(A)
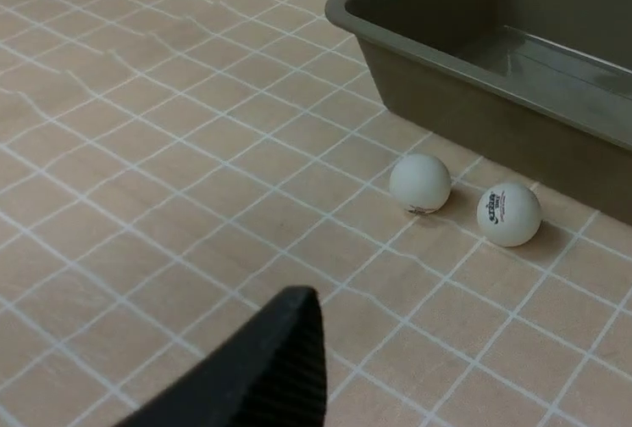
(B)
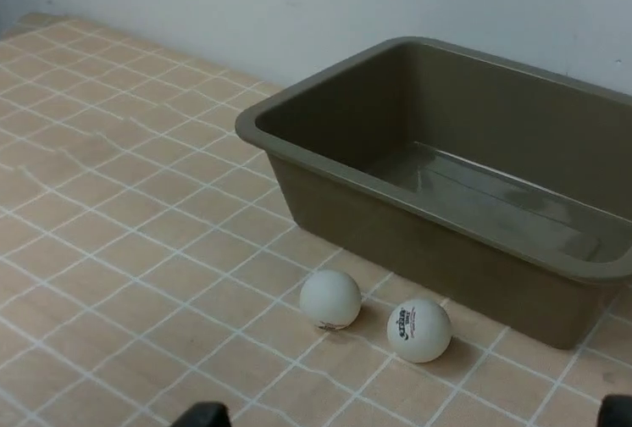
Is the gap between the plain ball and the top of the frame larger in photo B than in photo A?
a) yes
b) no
a)
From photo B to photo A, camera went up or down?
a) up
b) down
b)
